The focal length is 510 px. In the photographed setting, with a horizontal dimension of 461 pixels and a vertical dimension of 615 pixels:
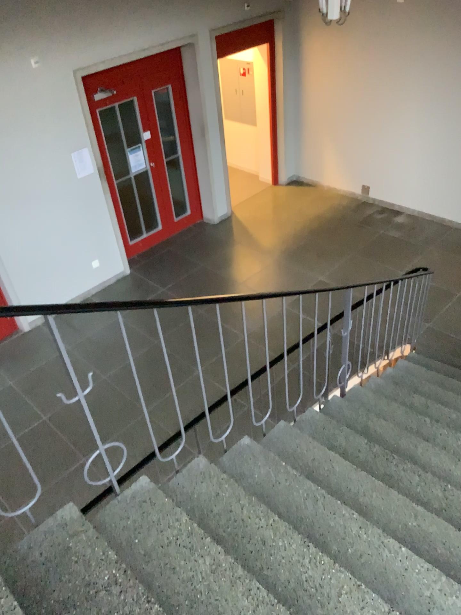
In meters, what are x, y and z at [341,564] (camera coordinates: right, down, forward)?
(0.44, 1.04, 2.03)

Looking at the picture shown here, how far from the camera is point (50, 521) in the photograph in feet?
5.95

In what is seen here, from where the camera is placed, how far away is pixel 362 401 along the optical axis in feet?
11.5

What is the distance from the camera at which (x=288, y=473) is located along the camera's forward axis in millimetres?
2400

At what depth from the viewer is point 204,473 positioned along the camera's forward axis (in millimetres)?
2301

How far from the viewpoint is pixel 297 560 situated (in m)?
1.92

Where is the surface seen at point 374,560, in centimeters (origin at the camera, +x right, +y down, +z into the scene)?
(58, 103, 204)

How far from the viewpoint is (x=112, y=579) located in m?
1.61

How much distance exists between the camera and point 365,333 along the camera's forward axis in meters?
3.57

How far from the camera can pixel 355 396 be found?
358cm

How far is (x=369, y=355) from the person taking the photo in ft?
12.3

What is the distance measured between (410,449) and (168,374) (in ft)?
5.51

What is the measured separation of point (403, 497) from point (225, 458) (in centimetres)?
88

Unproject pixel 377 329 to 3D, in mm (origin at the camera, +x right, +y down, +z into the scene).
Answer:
(1069, 204, 3721)

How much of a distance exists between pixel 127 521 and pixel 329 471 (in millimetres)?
1058

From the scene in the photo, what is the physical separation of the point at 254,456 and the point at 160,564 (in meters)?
0.80

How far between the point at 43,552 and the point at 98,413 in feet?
8.71
